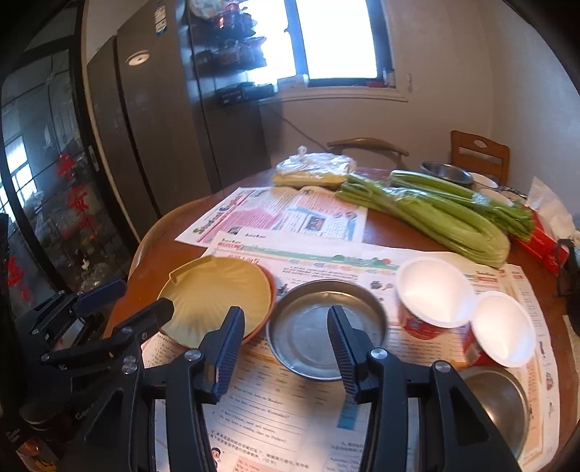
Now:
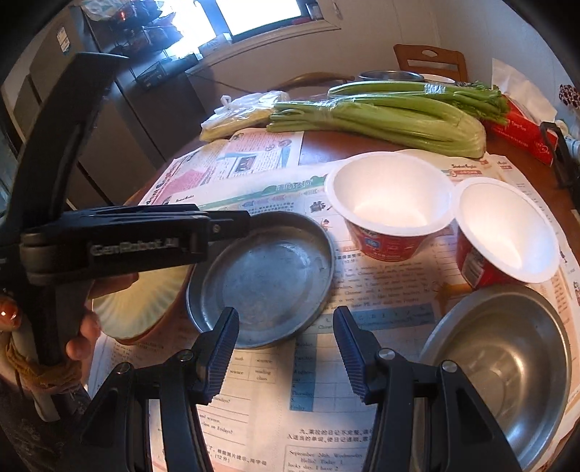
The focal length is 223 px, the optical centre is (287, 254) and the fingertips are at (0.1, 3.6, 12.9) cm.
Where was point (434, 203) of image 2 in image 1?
[458, 306]
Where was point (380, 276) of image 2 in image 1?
[412, 347]
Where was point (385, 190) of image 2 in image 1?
[427, 287]
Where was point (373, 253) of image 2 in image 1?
[412, 331]
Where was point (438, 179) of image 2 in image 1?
[466, 288]
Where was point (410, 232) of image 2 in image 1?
[439, 323]
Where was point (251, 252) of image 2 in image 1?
[321, 307]
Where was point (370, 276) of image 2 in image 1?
[406, 346]
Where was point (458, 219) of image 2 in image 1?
[471, 321]
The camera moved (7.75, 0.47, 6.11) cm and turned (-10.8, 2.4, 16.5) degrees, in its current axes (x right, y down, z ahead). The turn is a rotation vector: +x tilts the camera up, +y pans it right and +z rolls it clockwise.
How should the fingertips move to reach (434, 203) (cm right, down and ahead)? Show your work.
In image 1: (458, 306)
Lens distortion: too large to triangulate
Depth by eye ≈ 15.7 cm
Right of the camera ≈ 12.5 cm
Down from the camera ≈ -4.3 cm
From the fingertips = (right, down, depth) - fingertips = (12.5, -4.3, 15.7) - (0.1, 3.6, 12.9) = (12.4, -7.9, 2.8) cm
Between the fingers? no
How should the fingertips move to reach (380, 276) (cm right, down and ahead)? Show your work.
In image 1: (412, 347)
Lens distortion: too large to triangulate
Depth by eye ≈ 16.5 cm
Right of the camera ≈ 7.3 cm
Down from the camera ≈ 1.8 cm
From the fingertips = (right, down, depth) - fingertips = (7.3, 1.8, 16.5) - (0.1, 3.6, 12.9) = (7.2, -1.8, 3.6) cm
Between the fingers? no
